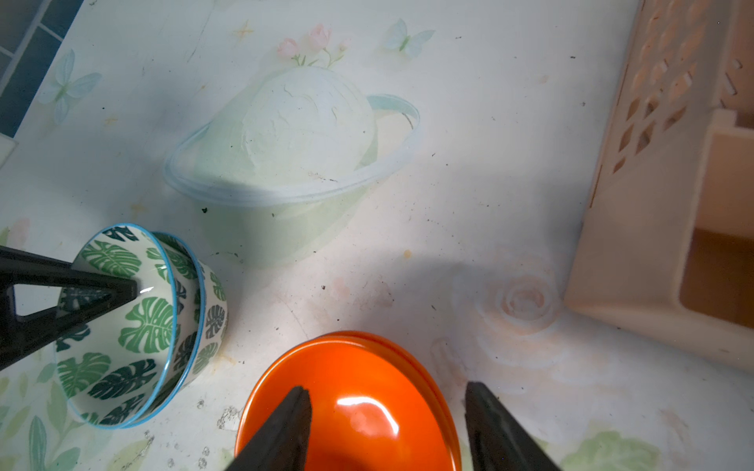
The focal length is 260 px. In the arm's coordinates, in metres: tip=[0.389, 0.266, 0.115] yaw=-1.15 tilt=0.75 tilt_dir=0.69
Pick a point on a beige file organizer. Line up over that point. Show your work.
Beige file organizer: at (663, 270)
Going straight down, the gripper lands at: (396, 372)
Offset right in the picture ~ 0.102 m
Offset up in the picture ~ 0.040 m
Picture right, in the arm's axes = (cos(yaw), sin(yaw)) = (cos(-1.15), sin(-1.15)) = (0.408, -0.913)
Picture up, in the arm's axes = (-sin(yaw), cos(yaw)) = (0.913, 0.408)
Move = offset right * picture right + offset up * picture up = 0.102 * (0.408, -0.913) + 0.040 * (0.913, 0.408) = (0.078, -0.077) m
Goal = tip + move = (0.389, 0.266) + (0.078, -0.077) = (0.467, 0.189) m
Distance to move = sqrt(0.078**2 + (-0.077)**2) = 0.110 m
Already lined up (within 0.02 m)? 0.110 >= 0.02, so no
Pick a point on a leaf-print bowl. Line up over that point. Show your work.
Leaf-print bowl: at (114, 357)
Going straight down, the gripper lands at: (396, 372)
Offset right in the picture ~ -0.222 m
Offset up in the picture ~ -0.005 m (as if seen from straight overhead; perspective puts the point's pixel above the landing spot)
Picture right, in the arm's axes = (cos(yaw), sin(yaw)) = (cos(-1.15), sin(-1.15)) = (0.408, -0.913)
Picture up, in the arm's axes = (-sin(yaw), cos(yaw)) = (0.913, 0.408)
Move = offset right * picture right + offset up * picture up = -0.222 * (0.408, -0.913) + (-0.005) * (0.913, 0.408) = (-0.095, 0.201) m
Goal = tip + move = (0.389, 0.266) + (-0.095, 0.201) = (0.294, 0.467) m
Distance to move = sqrt((-0.095)**2 + 0.201**2) = 0.222 m
Already lined up (within 0.02 m)? 0.222 >= 0.02, so no
